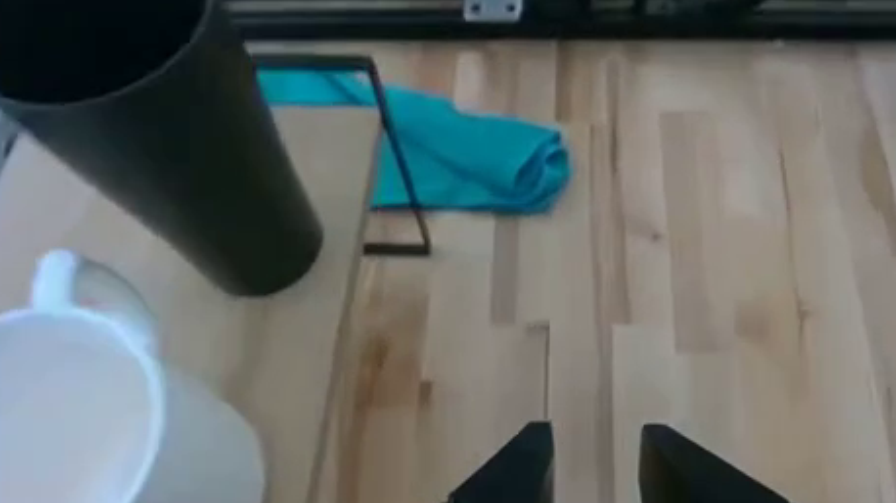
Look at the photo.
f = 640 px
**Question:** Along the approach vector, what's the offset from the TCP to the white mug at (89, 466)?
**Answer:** Still 9.2 centimeters.

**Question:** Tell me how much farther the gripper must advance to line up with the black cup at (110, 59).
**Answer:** About 15.7 centimeters.

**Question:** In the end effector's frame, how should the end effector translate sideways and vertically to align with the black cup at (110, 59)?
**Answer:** Go 17.0 centimeters left and 7.4 centimeters up.

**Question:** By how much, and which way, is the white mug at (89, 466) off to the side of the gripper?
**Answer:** Best guess: 16.7 centimeters left.

